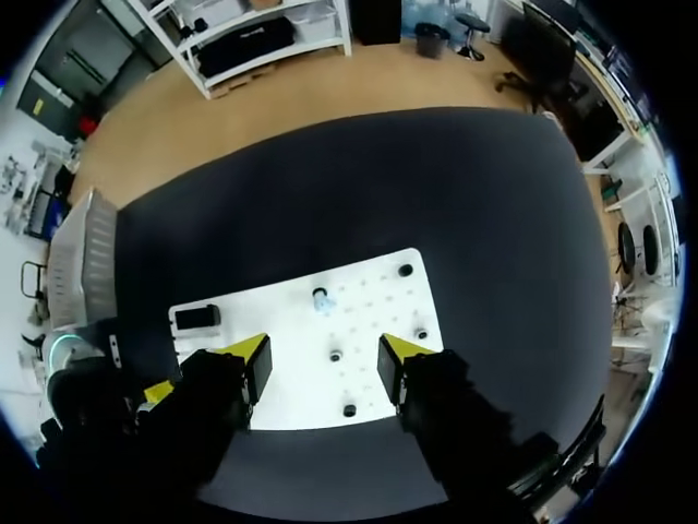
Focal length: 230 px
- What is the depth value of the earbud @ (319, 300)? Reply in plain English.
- From where the picture was taken, the earbud @ (319, 300) is about 0.208 m away.
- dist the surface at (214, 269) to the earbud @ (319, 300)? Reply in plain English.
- The straight-line distance between the surface at (214, 269) and the earbud @ (319, 300) is 0.130 m.
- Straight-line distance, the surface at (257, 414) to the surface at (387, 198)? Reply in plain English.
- Between the surface at (257, 414) and the surface at (387, 198), the distance is 0.272 m.
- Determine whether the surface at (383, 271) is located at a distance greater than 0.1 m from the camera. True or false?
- True
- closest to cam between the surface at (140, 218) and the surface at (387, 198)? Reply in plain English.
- Looking at the surface at (140, 218) and the surface at (387, 198), the camera sits closer to the surface at (387, 198).
